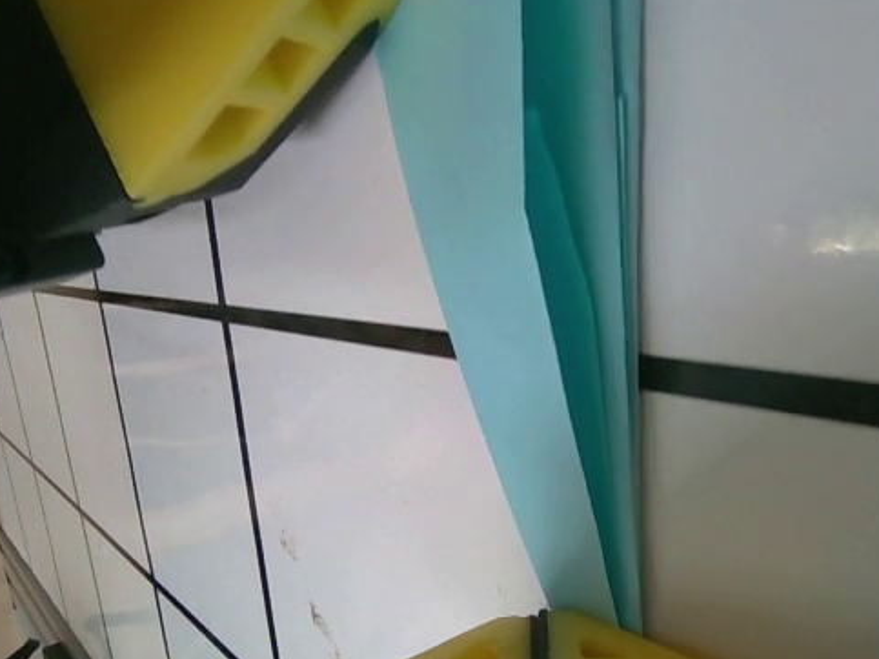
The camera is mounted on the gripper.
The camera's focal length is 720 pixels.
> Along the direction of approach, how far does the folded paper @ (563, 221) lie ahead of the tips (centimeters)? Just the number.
1.2
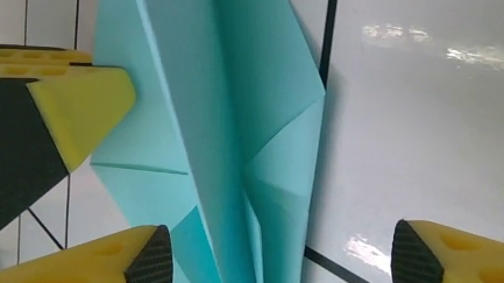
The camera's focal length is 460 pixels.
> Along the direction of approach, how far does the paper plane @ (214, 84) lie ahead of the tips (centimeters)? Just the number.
7.2
